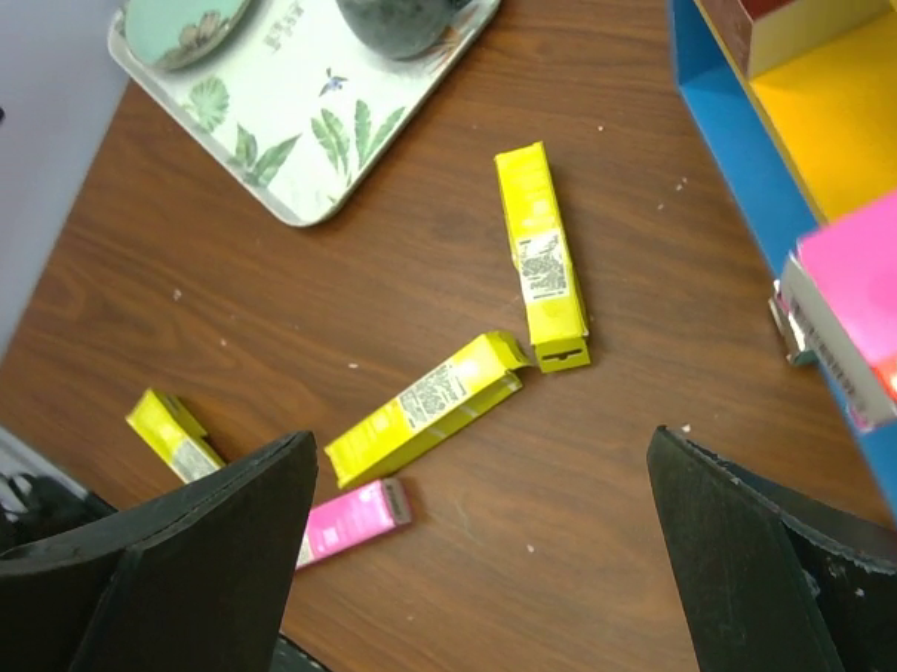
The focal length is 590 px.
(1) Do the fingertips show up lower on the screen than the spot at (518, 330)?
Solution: Yes.
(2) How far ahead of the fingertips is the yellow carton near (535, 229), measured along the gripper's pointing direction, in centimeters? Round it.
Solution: 27 cm more.
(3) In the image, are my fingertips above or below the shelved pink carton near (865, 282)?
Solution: In the image, the fingertips are below the shelved pink carton near (865, 282).
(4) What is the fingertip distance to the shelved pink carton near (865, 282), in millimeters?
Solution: 90 mm from the fingertips.
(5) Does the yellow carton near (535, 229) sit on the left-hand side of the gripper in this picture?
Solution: no
